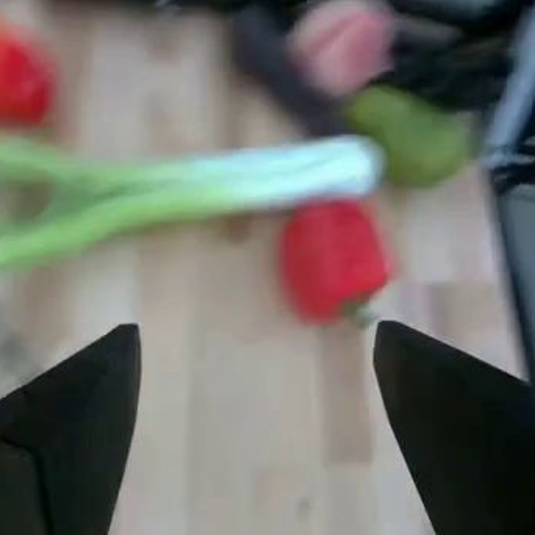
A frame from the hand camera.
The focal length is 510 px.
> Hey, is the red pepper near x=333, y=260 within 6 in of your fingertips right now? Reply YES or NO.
NO
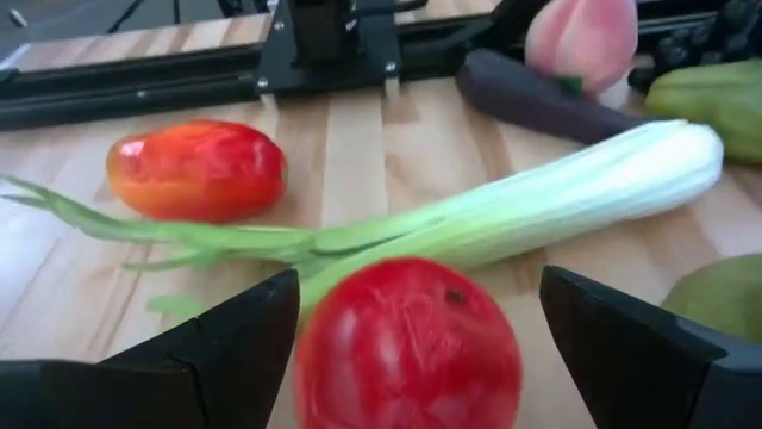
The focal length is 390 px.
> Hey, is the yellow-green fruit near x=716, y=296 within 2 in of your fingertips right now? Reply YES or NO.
NO
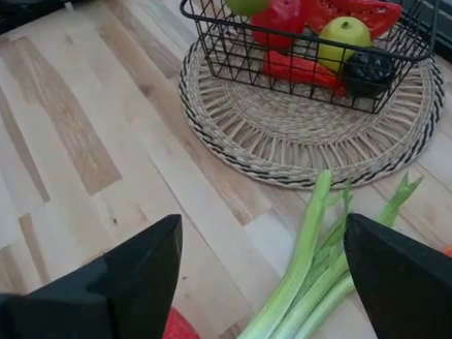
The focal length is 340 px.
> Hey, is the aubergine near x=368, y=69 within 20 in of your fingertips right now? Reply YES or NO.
YES
